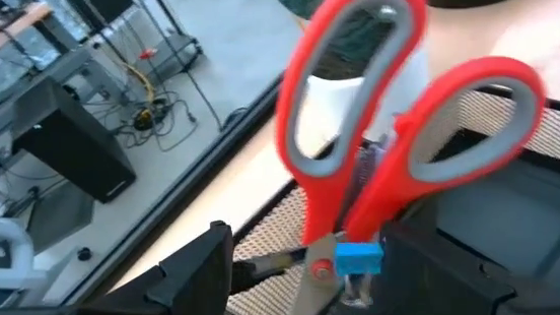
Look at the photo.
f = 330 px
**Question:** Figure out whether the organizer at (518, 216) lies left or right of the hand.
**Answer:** right

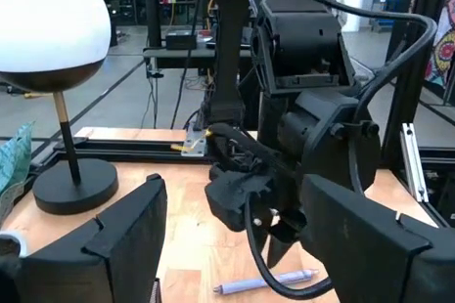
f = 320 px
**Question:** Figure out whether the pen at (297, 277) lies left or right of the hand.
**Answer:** right

